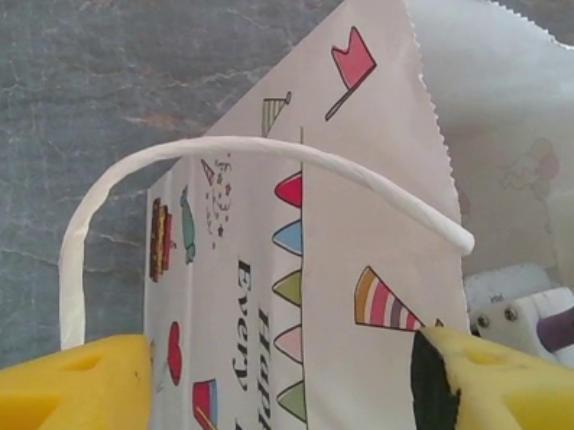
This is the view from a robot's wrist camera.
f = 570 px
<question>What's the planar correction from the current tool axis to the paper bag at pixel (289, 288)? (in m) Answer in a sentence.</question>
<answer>You'd move 0.003 m to the right and 0.034 m down.</answer>
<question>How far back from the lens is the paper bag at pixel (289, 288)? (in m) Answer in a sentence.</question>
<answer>It's roughly 0.162 m from the lens.</answer>
